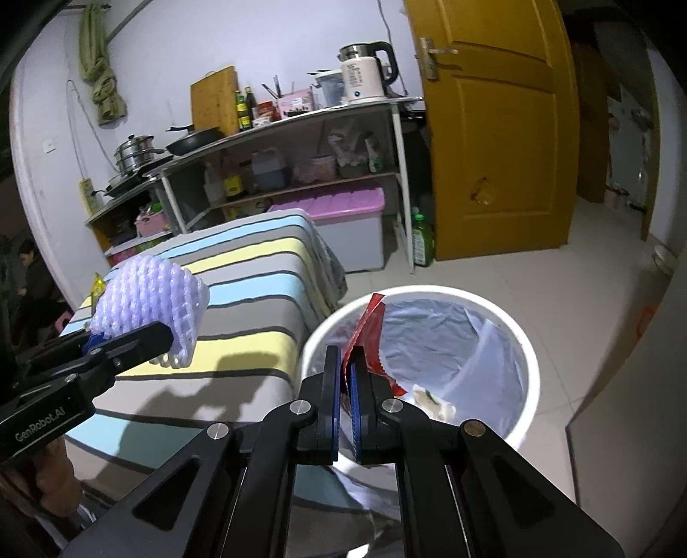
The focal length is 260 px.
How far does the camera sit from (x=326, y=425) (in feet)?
0.236

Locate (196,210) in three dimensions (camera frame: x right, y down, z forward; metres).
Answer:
(-0.745, -0.401, 1.165)

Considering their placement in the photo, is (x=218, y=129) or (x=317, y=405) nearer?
(x=317, y=405)

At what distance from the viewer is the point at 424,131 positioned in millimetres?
1039

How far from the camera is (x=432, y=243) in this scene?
1121 millimetres

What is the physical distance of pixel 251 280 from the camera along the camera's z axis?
328 mm

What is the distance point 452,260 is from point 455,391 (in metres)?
0.949

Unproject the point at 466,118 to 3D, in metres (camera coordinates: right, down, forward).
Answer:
(0.477, -0.651, 0.773)

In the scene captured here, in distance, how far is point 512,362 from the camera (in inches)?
9.03

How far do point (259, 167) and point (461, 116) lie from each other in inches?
36.94

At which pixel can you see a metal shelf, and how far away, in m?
(301, 141), 1.205 m

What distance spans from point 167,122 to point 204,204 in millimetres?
655

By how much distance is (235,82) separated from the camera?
0.977m

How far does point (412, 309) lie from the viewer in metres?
0.334

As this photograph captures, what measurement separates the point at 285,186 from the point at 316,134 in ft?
1.075

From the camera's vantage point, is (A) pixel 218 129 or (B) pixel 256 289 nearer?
(B) pixel 256 289

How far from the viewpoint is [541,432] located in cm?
48.6

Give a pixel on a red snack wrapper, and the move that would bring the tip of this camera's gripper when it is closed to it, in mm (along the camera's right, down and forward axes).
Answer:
(369, 338), offset (13, -11, 2)

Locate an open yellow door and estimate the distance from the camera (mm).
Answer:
(503, 128), 775 mm

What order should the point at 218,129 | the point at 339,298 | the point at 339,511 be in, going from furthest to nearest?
the point at 218,129, the point at 339,298, the point at 339,511

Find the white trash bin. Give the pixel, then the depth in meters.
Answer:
[528,351], 0.207 meters
